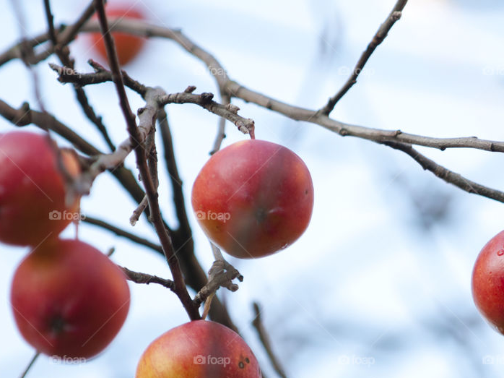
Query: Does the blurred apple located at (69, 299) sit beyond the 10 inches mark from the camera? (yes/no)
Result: yes
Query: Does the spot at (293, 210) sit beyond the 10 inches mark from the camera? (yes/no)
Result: yes
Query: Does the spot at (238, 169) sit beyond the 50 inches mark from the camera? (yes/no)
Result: no
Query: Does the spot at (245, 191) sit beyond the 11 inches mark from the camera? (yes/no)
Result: yes
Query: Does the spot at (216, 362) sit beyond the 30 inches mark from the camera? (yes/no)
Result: no
